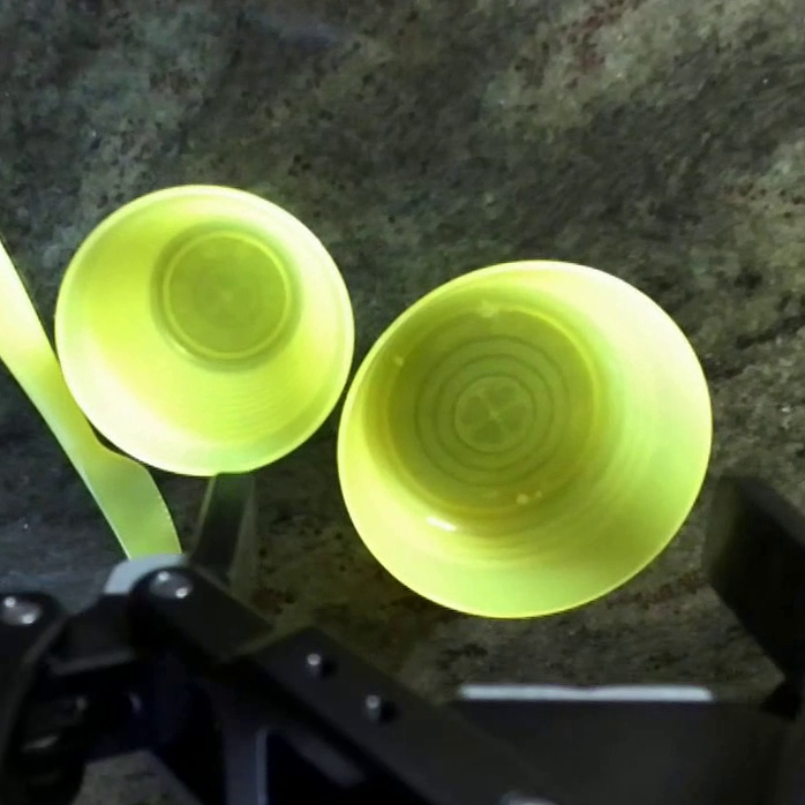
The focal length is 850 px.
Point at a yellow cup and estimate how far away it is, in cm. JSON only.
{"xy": [526, 428], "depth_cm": 31.4}
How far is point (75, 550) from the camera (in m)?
0.324
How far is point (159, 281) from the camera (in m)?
0.286
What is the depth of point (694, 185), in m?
0.296
